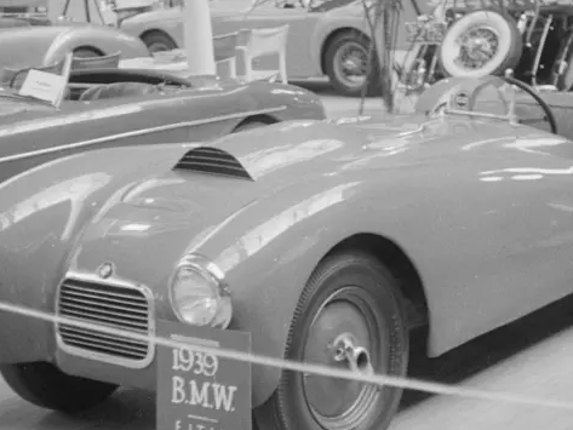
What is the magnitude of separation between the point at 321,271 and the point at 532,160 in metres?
1.23

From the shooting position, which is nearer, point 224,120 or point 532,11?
point 224,120

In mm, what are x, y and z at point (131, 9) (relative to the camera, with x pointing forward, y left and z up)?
(16918, 2042, 2716)

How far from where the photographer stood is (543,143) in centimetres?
478

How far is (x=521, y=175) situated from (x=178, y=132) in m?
2.57

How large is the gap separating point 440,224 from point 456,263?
0.14 metres

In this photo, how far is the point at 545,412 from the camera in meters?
4.26

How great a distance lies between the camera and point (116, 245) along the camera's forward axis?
3887 mm

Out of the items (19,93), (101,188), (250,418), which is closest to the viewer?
(250,418)

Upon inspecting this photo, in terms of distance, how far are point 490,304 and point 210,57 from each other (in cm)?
531

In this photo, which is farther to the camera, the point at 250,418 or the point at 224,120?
the point at 224,120

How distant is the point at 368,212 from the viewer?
385 centimetres

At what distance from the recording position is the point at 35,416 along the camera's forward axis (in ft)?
15.1

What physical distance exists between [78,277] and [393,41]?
5000 millimetres

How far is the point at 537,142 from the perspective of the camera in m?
4.76

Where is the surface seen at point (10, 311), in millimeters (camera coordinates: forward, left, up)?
(4016, 865, -304)

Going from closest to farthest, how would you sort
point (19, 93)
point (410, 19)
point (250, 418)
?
point (250, 418) → point (19, 93) → point (410, 19)

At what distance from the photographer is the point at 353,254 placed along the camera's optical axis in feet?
12.7

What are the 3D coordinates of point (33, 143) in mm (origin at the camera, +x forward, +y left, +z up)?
(6037, 1189, 335)

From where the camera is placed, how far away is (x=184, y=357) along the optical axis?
3.02 meters

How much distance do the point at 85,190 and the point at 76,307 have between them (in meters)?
0.54

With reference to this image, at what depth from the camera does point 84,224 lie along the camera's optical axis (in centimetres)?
415

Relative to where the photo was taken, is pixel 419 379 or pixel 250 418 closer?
pixel 250 418
